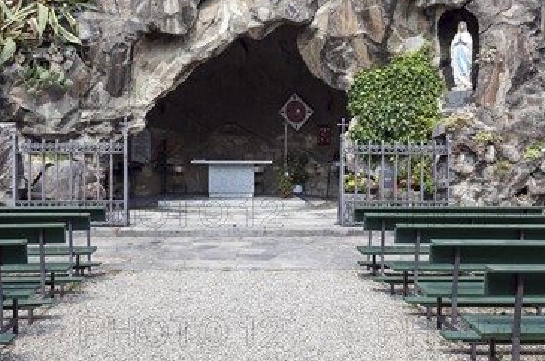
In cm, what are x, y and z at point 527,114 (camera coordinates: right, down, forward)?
(543, -143, 1592)

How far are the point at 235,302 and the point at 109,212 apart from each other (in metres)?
7.04

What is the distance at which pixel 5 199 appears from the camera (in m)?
14.3

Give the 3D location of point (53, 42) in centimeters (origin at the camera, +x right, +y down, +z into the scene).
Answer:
(-472, -297, 1536)

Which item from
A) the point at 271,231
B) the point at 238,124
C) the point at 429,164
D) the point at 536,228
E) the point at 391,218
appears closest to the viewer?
the point at 536,228

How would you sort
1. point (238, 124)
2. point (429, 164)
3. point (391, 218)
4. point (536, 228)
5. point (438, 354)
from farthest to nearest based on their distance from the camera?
point (238, 124) > point (429, 164) > point (391, 218) > point (536, 228) > point (438, 354)

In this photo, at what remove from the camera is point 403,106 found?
632 inches

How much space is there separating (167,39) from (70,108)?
9.00 ft

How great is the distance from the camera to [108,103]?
1591 cm

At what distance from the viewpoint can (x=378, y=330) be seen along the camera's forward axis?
6841mm

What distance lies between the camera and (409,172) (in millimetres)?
14312

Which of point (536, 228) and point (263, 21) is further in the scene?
point (263, 21)

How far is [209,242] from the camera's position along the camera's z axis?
12.3m

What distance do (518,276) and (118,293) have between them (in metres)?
4.87

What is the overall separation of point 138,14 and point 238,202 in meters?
5.35

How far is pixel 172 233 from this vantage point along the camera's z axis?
13.1 m

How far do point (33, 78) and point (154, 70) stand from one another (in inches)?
110

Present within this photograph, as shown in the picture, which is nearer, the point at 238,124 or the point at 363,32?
the point at 363,32

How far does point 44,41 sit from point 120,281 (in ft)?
27.0

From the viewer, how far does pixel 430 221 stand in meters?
8.81

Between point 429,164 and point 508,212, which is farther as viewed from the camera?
point 429,164

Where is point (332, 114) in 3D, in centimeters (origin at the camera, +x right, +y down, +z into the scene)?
(179, -201, 2211)

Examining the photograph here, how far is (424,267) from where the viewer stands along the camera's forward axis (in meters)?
8.03
